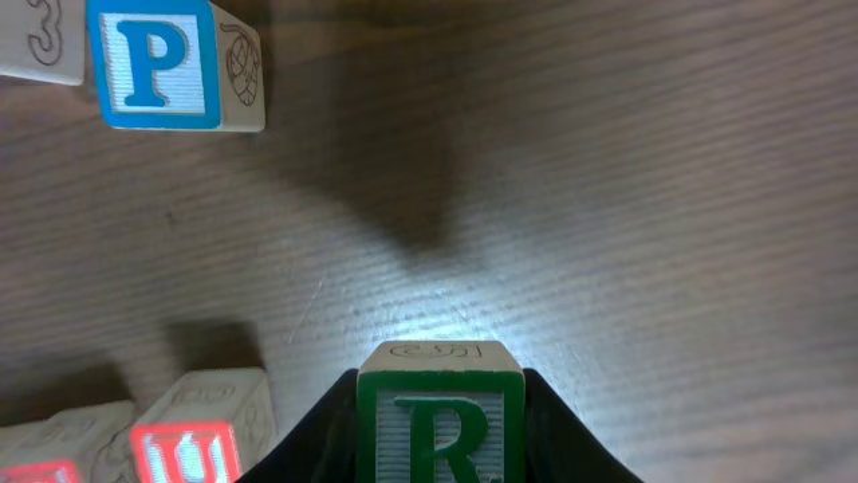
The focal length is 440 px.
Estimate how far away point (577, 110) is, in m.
0.135
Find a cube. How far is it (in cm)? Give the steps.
Position in the image: (439, 388)
Opposite edges: (358, 412), (523, 412)
Span in the image = 523 - 358 = 165 px
Real span: about 2.8 cm
Depth = focal length * real span / span in the image = 440 * 2.8 / 165 = 7.5 cm
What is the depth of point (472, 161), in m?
0.139
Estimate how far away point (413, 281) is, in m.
0.148
